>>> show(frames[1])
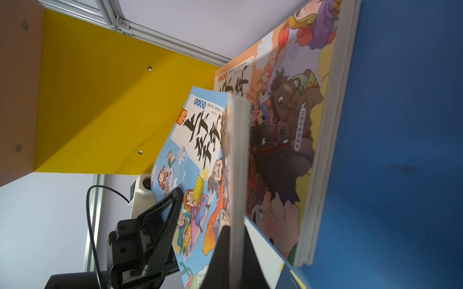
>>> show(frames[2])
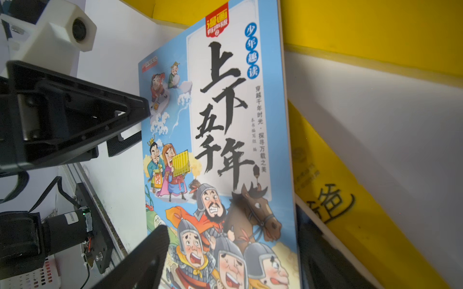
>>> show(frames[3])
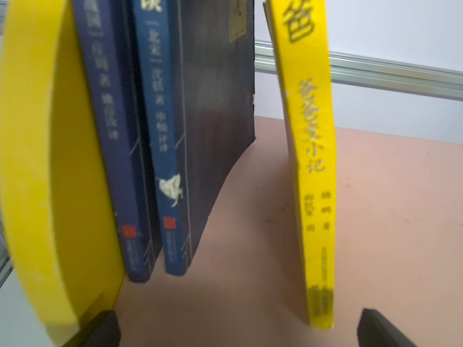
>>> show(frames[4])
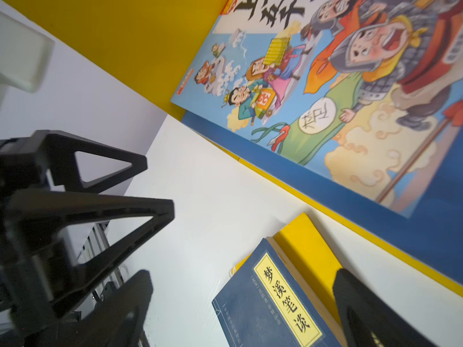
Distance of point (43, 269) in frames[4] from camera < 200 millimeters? yep
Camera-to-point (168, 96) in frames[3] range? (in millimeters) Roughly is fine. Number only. 79
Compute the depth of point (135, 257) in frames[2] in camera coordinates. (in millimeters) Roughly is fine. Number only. 70
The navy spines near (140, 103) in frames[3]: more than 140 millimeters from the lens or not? nope
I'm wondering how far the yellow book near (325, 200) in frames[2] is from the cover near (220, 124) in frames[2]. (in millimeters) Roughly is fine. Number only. 81
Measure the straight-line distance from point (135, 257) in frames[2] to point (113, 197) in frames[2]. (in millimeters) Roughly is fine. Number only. 287
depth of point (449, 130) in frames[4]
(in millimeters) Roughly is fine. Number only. 81
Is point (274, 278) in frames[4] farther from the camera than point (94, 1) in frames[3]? yep
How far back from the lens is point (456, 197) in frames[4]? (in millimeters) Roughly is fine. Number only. 89
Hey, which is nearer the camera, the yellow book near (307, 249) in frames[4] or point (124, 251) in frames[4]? point (124, 251) in frames[4]
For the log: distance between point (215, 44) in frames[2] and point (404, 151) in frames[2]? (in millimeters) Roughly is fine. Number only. 135
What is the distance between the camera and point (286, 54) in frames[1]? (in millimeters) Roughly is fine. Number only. 134
